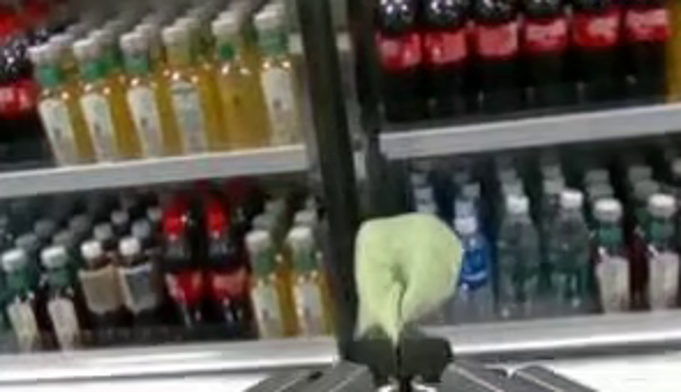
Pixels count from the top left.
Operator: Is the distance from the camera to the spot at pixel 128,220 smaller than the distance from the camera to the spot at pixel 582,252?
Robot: no
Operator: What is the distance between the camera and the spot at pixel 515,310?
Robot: 120.0 cm
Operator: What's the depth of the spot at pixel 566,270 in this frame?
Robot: 117.1 cm
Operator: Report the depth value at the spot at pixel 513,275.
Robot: 118.4 cm
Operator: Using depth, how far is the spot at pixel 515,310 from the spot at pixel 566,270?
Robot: 10.1 cm
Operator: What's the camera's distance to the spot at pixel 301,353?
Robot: 122.8 cm
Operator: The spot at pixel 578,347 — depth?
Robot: 113.2 cm
